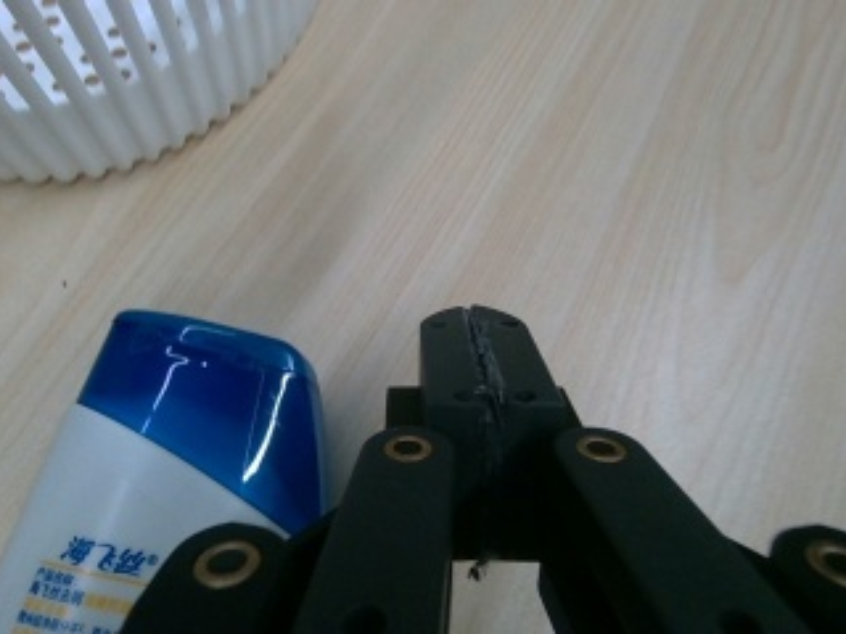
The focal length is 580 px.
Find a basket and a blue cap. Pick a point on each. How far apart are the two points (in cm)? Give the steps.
Basket: pixel (33, 91), depth ≈ 11.8 cm
Blue cap: pixel (202, 384), depth ≈ 10.1 cm
Gap in the image plane ≈ 7.2 cm
Depth gap = 11.8 - 10.1 = 1.7 cm
Straight-line distance = √(gap in the image plane² + depth gap²) = √(7.2² + 1.7²) = 7.4 cm
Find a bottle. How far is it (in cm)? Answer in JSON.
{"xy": [186, 455], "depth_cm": 9.6}
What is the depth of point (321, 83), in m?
0.173
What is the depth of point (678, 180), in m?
0.173
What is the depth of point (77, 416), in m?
0.101
